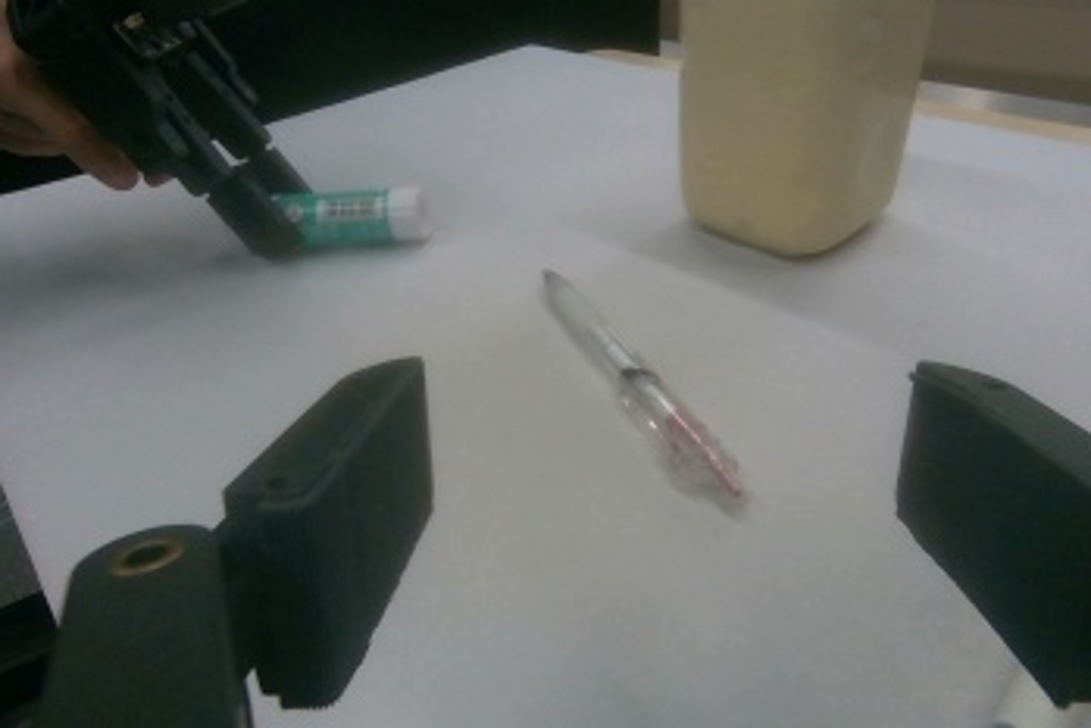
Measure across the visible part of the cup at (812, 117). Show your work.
True span ≈ 9.5 cm
Endpoints: (683, 117), (908, 117)
Apparent span = 908 − 683 = 225 px
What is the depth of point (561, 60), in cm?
61.0
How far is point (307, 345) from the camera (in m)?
0.279
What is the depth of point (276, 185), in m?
0.343
